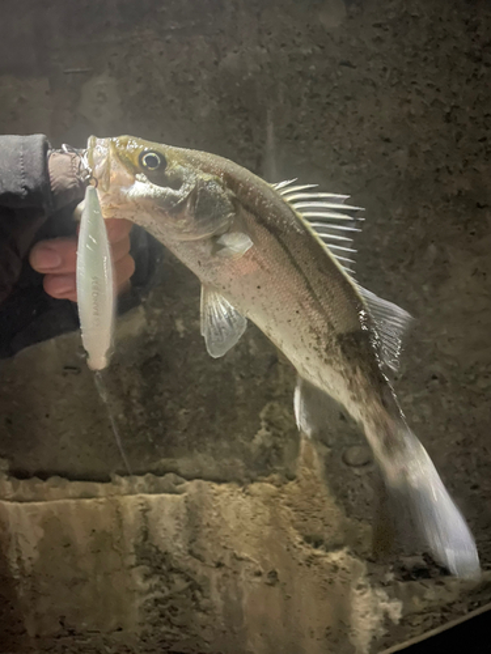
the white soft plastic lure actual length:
108 millimeters.
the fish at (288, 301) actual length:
351 millimeters.
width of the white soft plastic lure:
20 millimeters.
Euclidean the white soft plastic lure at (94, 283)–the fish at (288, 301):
120 millimeters.
